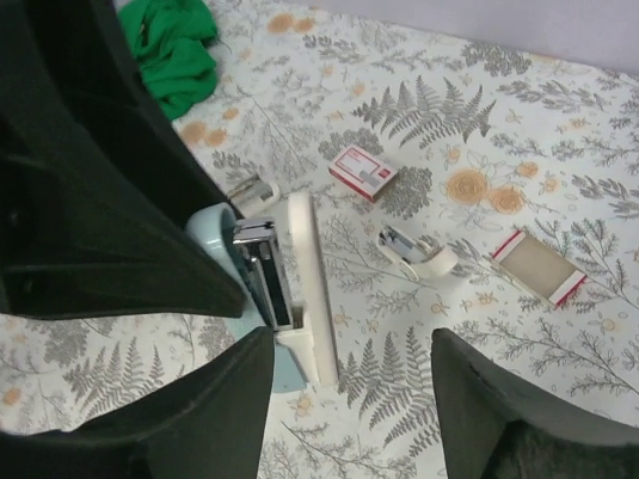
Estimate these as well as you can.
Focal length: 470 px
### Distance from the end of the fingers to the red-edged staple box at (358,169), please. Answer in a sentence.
Right now, the red-edged staple box at (358,169) is 355 millimetres from the gripper tips.

